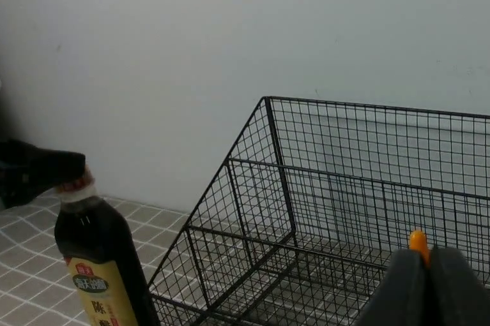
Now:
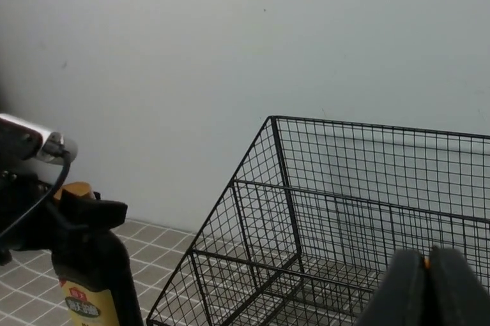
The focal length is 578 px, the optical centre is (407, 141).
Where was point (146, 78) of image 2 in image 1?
[141, 59]
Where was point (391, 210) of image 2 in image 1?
[384, 187]
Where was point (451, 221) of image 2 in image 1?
[443, 196]
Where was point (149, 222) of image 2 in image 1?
[144, 203]
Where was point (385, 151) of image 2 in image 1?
[378, 130]
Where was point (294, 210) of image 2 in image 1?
[289, 189]
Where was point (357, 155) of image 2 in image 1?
[350, 134]
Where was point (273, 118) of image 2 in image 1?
[266, 99]
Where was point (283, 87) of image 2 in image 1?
[277, 66]
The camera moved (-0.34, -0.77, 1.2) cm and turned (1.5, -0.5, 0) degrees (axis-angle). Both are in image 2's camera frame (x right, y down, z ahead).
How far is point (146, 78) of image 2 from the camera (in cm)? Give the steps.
Same point in image 1: (141, 59)
Lens distortion: small
Without the rotation = (141, 59) rotated by (-1.5, 0.5, 0) degrees = (148, 75)
Disparity in y = 75 - 78 = -3 px, too small to triangulate
Depth by eye ≈ 87.8 cm
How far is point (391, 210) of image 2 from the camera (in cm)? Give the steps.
Same point in image 1: (384, 187)
Lens distortion: small
Without the rotation = (384, 187) rotated by (-1.5, 0.5, 0) degrees = (389, 202)
Disparity in y = 202 - 210 = -8 px, too small to triangulate
Depth by eye ≈ 74.3 cm
